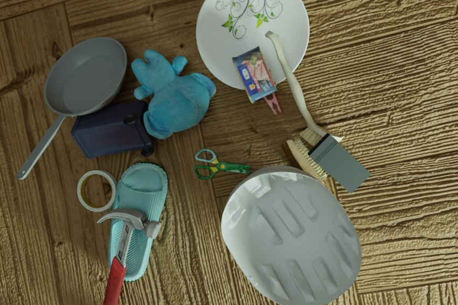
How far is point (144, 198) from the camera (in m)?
1.03
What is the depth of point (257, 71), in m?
0.95
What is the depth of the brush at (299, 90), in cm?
97.3
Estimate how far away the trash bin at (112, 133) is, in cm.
103.5
